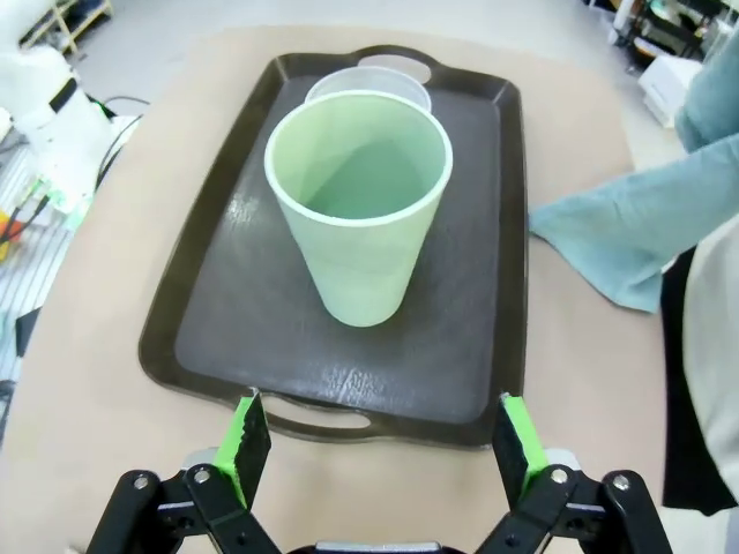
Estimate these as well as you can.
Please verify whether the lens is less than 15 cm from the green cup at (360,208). No.
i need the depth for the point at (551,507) The camera is 7.8 cm from the point at (551,507).
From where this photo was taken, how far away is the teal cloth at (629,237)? 29.8 cm.
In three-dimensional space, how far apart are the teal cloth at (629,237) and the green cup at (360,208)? Somewhere around 21.9 cm.
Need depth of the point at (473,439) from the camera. Roughly 27.3 cm.
